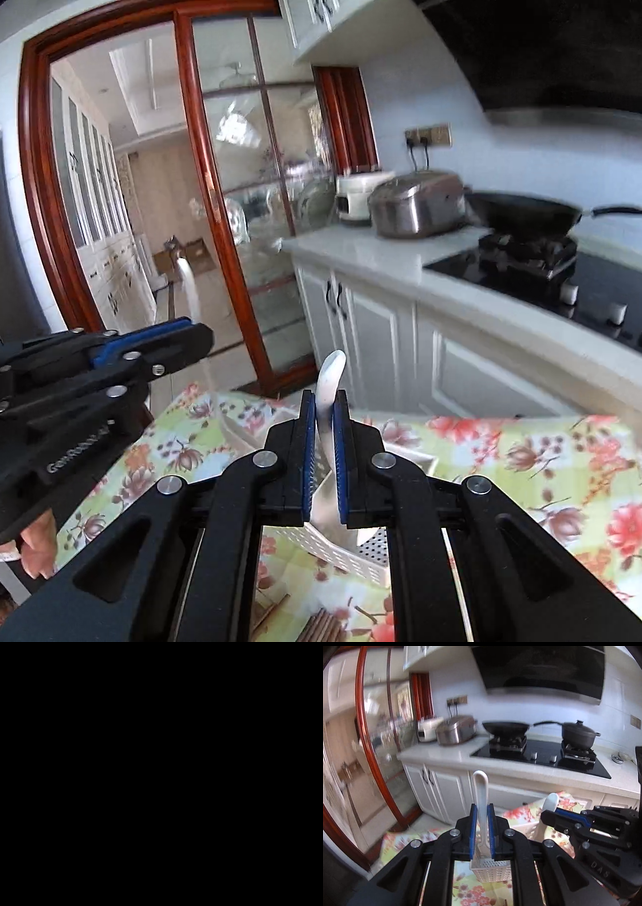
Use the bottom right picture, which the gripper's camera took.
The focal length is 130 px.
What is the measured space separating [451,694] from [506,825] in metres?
1.359

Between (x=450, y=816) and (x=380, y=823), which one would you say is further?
(x=380, y=823)

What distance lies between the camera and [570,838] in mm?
89

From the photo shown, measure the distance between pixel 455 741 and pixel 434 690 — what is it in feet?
2.695

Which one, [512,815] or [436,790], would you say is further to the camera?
[436,790]

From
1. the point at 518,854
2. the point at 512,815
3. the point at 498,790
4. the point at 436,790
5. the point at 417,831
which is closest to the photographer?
the point at 518,854

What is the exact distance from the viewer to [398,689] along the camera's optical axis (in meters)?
0.895

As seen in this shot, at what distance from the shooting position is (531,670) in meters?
0.575

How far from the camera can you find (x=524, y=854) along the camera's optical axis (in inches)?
2.37

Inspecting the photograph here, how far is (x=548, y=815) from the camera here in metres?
0.134

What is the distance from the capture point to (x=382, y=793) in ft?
3.220

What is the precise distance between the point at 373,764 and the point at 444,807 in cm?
79.0

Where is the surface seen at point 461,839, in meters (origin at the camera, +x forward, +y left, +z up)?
(0.080, 0.014, -0.044)

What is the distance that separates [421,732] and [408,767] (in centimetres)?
34.7

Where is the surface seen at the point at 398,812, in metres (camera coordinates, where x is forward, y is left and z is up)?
(1.158, 0.933, -0.407)

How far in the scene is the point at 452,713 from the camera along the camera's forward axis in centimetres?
119.0

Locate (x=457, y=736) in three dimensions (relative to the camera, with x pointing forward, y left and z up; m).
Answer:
(0.889, 0.181, 0.285)

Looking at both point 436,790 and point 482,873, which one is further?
point 436,790

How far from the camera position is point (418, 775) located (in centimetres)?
96.5

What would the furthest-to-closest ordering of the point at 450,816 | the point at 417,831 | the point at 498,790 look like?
the point at 417,831
the point at 450,816
the point at 498,790

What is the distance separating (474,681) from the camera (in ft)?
3.049

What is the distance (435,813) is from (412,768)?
508mm

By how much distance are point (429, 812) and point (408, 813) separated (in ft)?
1.042
